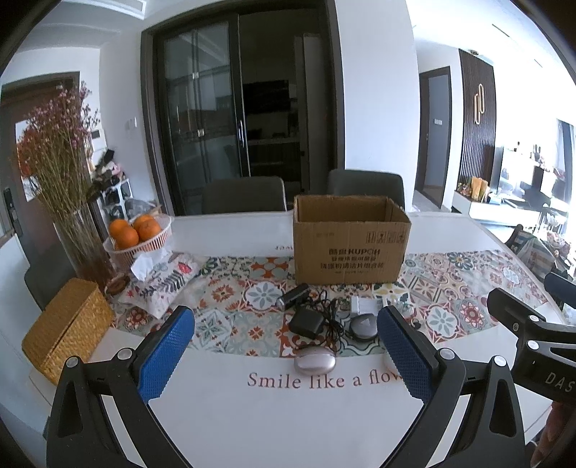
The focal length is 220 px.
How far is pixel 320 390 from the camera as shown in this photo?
275 millimetres

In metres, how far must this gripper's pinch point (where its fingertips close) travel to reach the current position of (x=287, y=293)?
0.300

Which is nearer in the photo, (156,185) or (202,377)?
(202,377)

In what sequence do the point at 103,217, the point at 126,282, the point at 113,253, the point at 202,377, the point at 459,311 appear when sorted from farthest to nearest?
the point at 103,217 > the point at 113,253 > the point at 126,282 > the point at 459,311 > the point at 202,377

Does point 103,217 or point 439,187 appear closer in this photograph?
point 103,217

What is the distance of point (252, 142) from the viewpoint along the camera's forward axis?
3.248 metres

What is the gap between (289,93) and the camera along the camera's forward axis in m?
2.793

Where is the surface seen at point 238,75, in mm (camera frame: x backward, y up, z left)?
(-1273, 1262, 348)

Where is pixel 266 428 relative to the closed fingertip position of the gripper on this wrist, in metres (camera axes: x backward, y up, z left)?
(-0.096, -0.219, 0.025)

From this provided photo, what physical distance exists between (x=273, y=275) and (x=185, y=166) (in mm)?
1632

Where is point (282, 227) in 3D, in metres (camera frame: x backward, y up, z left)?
(-0.730, 0.057, 0.011)

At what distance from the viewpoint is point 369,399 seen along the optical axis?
0.250 m

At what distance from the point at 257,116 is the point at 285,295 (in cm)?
340.1

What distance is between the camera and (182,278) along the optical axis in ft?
1.536

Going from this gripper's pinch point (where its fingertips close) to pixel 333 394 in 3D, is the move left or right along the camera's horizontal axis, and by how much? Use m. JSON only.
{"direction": "right", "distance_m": 0.072}

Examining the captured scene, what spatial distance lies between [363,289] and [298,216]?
0.237 metres

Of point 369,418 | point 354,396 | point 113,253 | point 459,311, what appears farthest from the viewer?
point 113,253

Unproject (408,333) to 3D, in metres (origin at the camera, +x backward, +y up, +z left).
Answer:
(-0.079, -0.038, -0.053)

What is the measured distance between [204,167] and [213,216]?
3.580 feet

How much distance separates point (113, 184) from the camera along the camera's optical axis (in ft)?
4.713

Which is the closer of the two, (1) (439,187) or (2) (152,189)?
(2) (152,189)

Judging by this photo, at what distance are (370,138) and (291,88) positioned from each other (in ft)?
7.008

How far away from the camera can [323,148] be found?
1.659 m

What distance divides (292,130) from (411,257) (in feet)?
10.408

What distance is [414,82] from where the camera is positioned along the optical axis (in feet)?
3.613

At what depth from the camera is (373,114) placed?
1.290m

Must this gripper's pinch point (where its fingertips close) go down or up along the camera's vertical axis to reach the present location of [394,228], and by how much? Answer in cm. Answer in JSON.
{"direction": "up", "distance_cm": 6.5}
